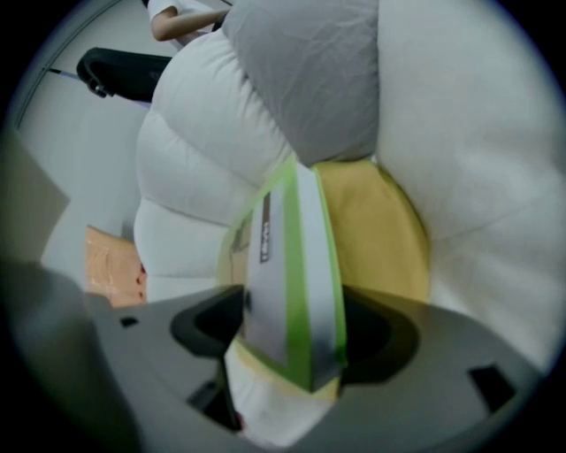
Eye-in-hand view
Checking: how far is the spot at (x=359, y=188) from my camera right now? Answer in cm. A rough figure will do. Say it as you would aloud. Answer: thirteen centimetres
I need to know: is the spot at (x=257, y=107) over 40 centimetres from the camera? Yes or no? Answer: no
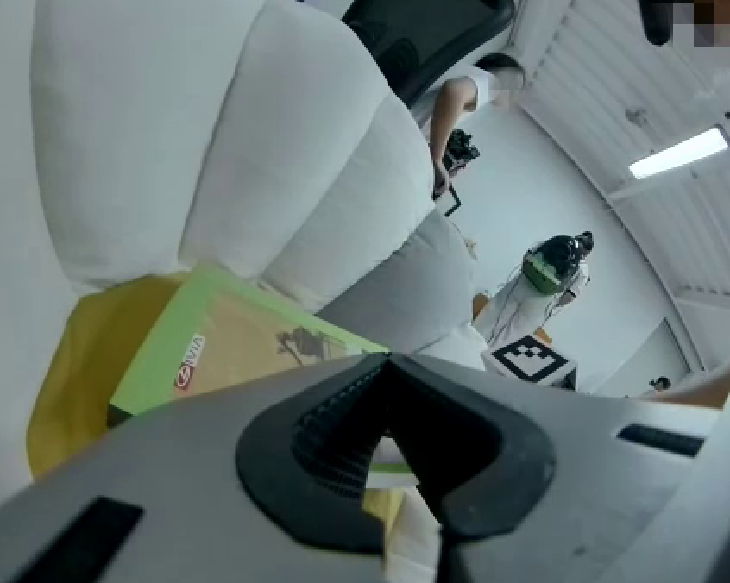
Checking: how far is the spot at (x=501, y=238) from my camera right now? Answer in cm. A rough figure will do. Say it as you would aloud. Answer: two hundred ninety-five centimetres
I need to know: is the spot at (x=144, y=297) over 50 centimetres from the camera? Yes or no? Answer: no
